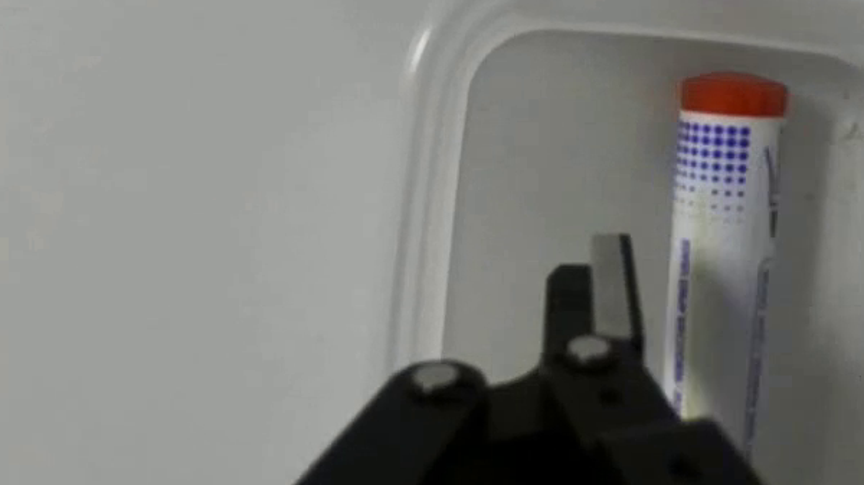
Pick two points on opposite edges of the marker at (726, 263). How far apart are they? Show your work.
Real span ≈ 1.9 cm
Edge pixels: (670, 260), (771, 266)
Span in the image = √((771 − 670)² + (266 − 260)²) = 101 px
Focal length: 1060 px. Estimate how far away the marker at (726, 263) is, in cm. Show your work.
Distance from the camera = focal length × real span ÷ span in the image = 1060 × 1.9 ÷ 101 = 19.9 cm
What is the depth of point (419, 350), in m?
0.201
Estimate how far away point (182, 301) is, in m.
0.189
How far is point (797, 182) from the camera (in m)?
0.213
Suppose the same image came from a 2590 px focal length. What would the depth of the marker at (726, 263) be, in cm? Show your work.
Distance from the camera = focal length × real span ÷ span in the image = 2590 × 1.9 ÷ 101 = 48.7 cm
